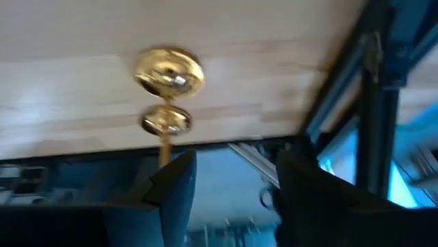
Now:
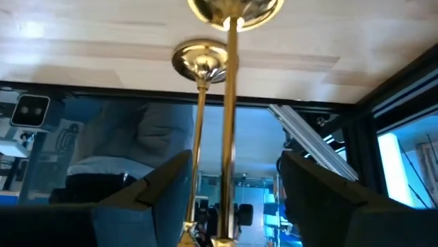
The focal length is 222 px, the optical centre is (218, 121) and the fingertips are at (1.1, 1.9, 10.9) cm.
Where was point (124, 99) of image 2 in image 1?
[108, 158]
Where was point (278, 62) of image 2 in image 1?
[219, 113]
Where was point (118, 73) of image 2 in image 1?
[101, 138]
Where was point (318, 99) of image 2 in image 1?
[262, 134]
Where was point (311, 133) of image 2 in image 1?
[266, 163]
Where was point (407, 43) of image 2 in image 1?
[303, 88]
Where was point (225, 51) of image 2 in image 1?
[177, 111]
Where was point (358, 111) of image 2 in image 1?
[298, 140]
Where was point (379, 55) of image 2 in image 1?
[290, 98]
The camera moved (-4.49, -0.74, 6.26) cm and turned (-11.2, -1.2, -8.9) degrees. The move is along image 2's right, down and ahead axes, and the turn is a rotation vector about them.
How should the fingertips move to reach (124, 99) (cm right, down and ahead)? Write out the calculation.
Match in image 1: (108, 158)
Lens distortion: small
With the camera's turn undone = (108, 158) rotated by (11.2, 1.2, 8.9) degrees = (113, 98)
Shift in x = 113 - 124 = -11 px
Pixels from centre = 113 - 218 = -105 px
Depth = (focal length * move right - pixels from centre * move ahead) / shift = (222 * (-4.49) - (-105) * 6.26) / (-11) = (-996.78 - (-657.3)) / (-11) = -339.48 / (-11) = 30.9 cm
Right of the camera ≈ -13.2 cm
Down from the camera ≈ -3.2 cm
From the fingertips = (right, down, depth) - fingertips = (-13.2, -3.2, 30.9) - (1.1, 1.9, 10.9) = (-14.3, -5.1, 20.0) cm
If I closed now, would that point be between the fingertips? no
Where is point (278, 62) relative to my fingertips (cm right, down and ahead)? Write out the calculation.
Match in image 1: (219, 113)
Lens distortion: small
With the camera's turn undone = (219, 113) rotated by (11.2, 1.2, 8.9) degrees = (228, 69)
Shift in x = 228 - 278 = -50 px
Pixels from centre = 228 - 218 = 10 px
Depth = (focal length * move right - pixels from centre * move ahead) / shift = (222 * (-4.49) - 10 * 6.26) / (-50) = (-996.78 - 62.6) / (-50) = -1059.38 / (-50) = 21.2 cm
Right of the camera = (x - centre x) * depth / focal length = (278 - 218) * 21.2 / 222 = 5.7 cm
Down from the camera = (y - centre y) * depth / focal length = (62 - 121) * 21.2 / 222 = -5.6 cm
From the fingertips = (right, down, depth) - fingertips = (5.7, -5.6, 21.2) - (1.1, 1.9, 10.9) = (4.6, -7.5, 10.3) cm
If I closed now, would that point be between the fingertips? no
